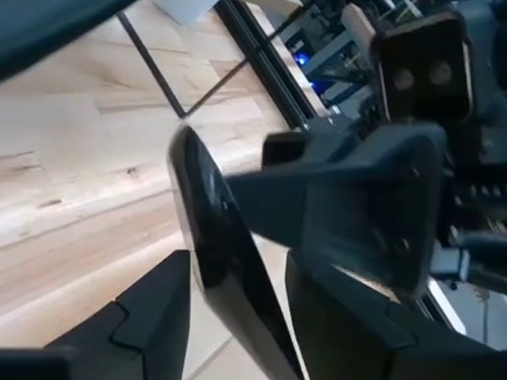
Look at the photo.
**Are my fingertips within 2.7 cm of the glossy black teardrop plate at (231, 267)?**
Yes.

